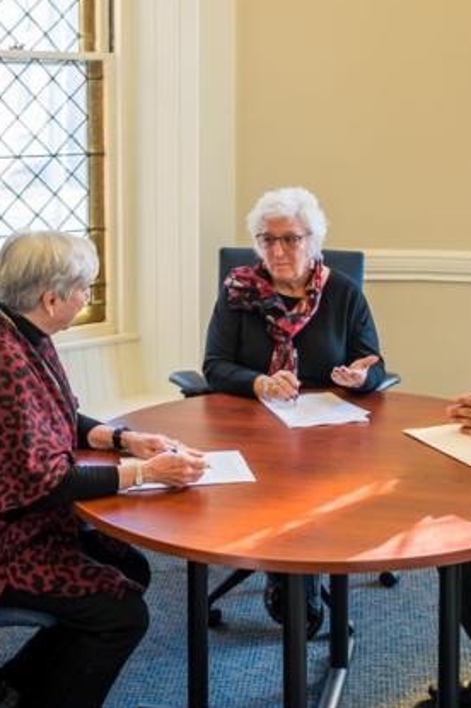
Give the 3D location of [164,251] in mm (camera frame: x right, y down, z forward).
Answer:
(-263, -382, 4401)

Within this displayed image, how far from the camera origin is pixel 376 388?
3180 millimetres

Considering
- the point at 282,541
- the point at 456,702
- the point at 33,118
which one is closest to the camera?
the point at 282,541

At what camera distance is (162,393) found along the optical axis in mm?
4497

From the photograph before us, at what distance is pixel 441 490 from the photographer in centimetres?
242

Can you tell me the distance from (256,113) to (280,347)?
1379 millimetres

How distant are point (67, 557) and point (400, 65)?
2.51 m

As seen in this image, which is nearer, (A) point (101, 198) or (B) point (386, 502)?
(B) point (386, 502)

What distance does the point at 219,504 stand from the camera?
2.36 metres

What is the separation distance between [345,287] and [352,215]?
119 cm

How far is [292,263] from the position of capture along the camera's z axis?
10.5 feet

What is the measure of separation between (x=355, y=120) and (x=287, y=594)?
239 cm

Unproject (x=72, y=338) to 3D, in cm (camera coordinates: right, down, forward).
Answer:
(-59, -6, 438)

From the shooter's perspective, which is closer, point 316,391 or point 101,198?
point 316,391

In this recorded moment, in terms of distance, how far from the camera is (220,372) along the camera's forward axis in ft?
10.6

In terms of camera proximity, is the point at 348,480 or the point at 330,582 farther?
the point at 330,582

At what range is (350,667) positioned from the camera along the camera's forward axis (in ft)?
10.4

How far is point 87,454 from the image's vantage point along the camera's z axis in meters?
2.69

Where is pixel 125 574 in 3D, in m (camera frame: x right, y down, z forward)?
(-0.24, 0.48, 2.72)

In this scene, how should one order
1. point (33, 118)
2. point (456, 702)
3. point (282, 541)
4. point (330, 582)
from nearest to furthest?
point (282, 541) < point (456, 702) < point (330, 582) < point (33, 118)

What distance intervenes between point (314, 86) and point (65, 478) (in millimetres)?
2386

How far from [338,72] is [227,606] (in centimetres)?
196

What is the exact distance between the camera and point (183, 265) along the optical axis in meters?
4.36
